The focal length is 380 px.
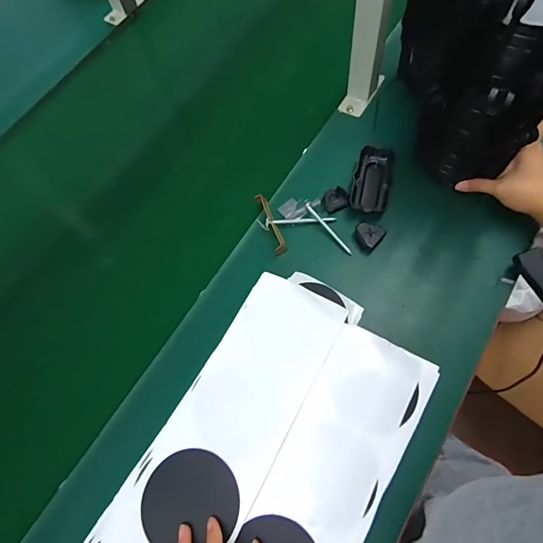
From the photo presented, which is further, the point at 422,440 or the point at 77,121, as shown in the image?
the point at 77,121

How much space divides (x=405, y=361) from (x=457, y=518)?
167 mm

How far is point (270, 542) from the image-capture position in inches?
14.30

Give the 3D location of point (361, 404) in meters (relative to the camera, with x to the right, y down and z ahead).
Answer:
(0.096, 0.143, 0.404)

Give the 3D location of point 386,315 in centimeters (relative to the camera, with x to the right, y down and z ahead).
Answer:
(14.8, 5.6, 48.2)

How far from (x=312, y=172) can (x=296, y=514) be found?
444 mm

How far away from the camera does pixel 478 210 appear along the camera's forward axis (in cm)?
51.9

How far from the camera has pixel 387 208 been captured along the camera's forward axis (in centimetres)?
53.7

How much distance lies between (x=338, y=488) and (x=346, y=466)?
22 mm

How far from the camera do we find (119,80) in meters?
0.835

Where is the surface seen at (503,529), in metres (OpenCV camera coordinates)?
(0.145, 0.161, 0.235)

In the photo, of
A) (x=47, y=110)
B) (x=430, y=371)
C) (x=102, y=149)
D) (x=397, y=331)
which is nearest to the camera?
(x=430, y=371)

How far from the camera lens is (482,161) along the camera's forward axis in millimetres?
481

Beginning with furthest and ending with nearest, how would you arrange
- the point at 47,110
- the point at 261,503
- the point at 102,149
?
the point at 102,149
the point at 47,110
the point at 261,503

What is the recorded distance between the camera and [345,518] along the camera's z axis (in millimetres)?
368

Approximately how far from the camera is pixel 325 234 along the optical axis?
539mm

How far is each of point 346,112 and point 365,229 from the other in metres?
0.231

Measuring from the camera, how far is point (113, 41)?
79.3 cm

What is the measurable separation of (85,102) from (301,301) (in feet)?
2.232

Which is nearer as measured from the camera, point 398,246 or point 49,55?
point 398,246

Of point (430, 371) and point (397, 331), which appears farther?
point (397, 331)

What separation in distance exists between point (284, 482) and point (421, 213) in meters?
0.386

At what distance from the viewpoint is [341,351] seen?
1.395ft
